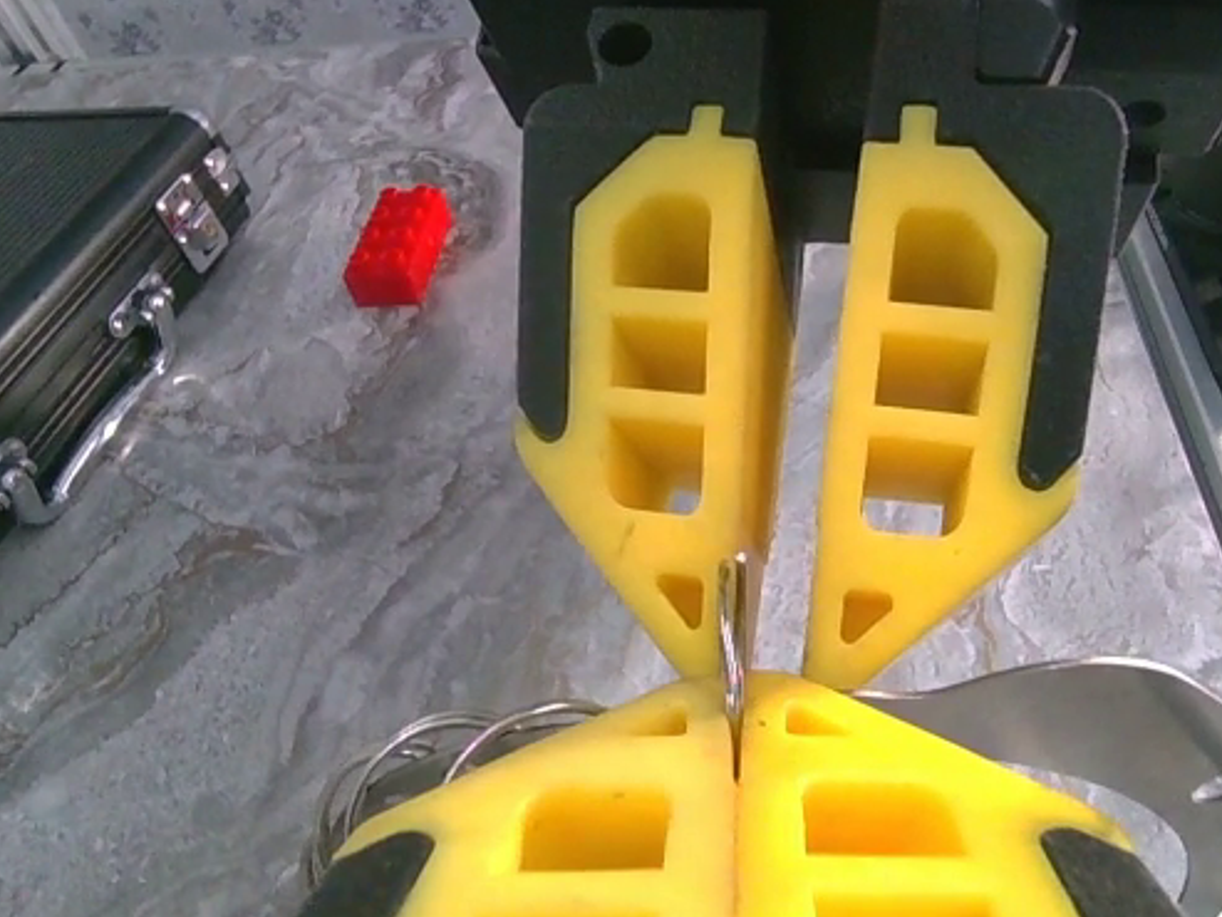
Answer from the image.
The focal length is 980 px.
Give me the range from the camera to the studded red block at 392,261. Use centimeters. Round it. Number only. 43
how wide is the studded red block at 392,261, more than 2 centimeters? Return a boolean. true
